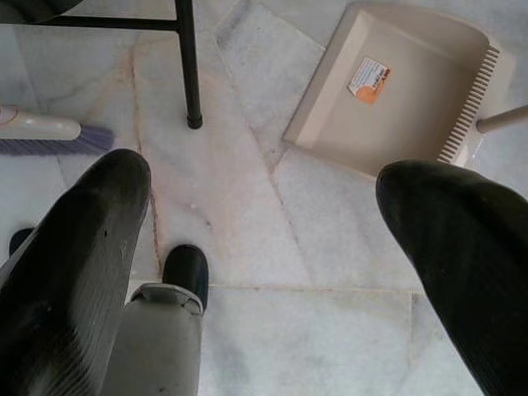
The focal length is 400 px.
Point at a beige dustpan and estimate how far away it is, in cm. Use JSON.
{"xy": [398, 85], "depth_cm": 63.3}
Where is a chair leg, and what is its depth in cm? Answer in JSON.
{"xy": [184, 26], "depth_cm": 48.6}
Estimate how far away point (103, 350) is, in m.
0.070
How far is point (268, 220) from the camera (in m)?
0.646
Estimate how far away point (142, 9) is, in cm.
69.5
